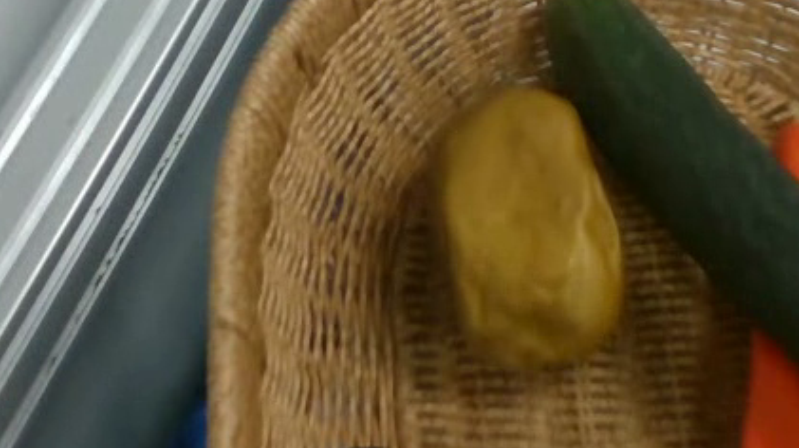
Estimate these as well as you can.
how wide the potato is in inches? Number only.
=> 2.0
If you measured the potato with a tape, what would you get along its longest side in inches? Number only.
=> 3.4
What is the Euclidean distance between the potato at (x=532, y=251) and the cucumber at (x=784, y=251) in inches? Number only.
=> 2.9
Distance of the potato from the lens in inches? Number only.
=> 13.3
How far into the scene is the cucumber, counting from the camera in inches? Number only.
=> 13.3
